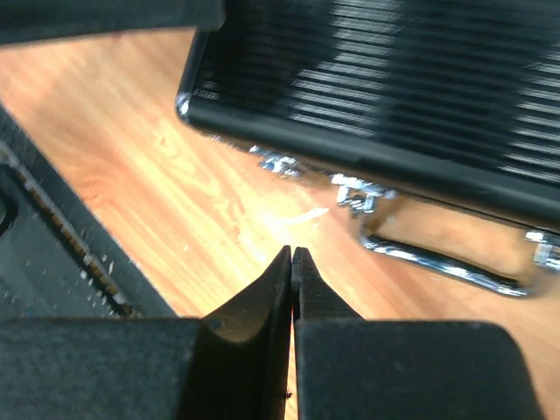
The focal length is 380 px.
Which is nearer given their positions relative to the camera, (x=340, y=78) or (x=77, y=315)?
(x=340, y=78)

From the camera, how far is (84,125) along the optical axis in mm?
305

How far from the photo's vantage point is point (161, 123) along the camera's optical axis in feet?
0.91

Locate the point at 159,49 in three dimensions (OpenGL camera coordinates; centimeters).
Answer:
(-8.7, 11.7, -28.0)

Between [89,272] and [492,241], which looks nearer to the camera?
[492,241]

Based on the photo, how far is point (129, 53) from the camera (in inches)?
11.43

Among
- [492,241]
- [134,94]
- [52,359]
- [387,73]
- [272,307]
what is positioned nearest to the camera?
[52,359]

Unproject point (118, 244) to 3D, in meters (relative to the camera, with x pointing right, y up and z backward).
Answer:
(-0.120, -0.026, -0.293)

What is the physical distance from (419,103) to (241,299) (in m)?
0.11

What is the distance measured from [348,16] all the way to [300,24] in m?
0.02

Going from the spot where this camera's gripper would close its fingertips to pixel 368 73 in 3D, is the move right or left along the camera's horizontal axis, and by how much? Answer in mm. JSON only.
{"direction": "right", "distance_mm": 31}

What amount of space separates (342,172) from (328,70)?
1.78 inches

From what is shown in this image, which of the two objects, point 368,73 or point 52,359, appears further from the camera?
point 368,73

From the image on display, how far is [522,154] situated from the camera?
132 millimetres

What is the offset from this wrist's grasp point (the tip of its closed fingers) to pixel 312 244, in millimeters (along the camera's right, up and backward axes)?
(14, -3, -81)

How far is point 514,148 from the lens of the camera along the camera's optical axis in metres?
0.13

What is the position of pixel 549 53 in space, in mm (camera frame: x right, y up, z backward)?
(100, 58, -130)

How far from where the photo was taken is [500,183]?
0.14 meters

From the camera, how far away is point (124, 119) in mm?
289

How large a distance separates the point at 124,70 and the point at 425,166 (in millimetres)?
243

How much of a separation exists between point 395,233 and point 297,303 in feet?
0.45

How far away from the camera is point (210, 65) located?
186mm

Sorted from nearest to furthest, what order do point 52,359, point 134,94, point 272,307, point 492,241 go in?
point 52,359 < point 272,307 < point 492,241 < point 134,94

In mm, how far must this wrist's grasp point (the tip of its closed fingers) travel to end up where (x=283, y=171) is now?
66

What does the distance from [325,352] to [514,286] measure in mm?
196

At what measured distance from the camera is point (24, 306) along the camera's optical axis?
317 mm

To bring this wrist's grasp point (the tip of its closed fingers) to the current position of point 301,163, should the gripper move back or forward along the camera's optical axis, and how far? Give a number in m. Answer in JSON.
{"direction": "forward", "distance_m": 0.032}
